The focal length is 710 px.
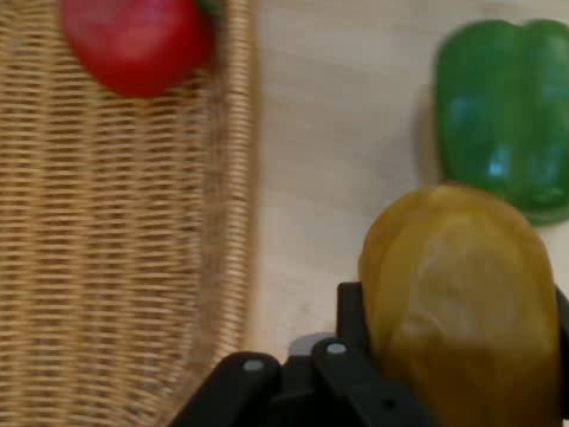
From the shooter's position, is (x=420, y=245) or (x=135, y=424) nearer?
(x=420, y=245)

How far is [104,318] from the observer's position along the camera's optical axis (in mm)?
362

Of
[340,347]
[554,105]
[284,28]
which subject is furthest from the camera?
[284,28]

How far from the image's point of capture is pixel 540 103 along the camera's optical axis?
0.266 m

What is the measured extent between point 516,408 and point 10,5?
14.73 inches

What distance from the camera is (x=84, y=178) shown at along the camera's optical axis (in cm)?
38.1

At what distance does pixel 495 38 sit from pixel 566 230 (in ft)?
0.313

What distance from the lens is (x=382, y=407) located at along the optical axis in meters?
0.109

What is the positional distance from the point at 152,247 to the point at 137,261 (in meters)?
0.010

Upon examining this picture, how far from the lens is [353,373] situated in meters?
0.127

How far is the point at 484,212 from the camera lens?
0.158m

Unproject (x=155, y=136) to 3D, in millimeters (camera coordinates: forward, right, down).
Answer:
(372, -66, -40)

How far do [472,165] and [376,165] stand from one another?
7.9cm

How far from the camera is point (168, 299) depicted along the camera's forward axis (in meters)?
0.354

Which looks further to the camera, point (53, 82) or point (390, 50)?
point (53, 82)

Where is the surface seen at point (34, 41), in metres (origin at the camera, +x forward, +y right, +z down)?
(0.408, -0.139, -0.096)

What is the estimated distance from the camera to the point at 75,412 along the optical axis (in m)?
0.355
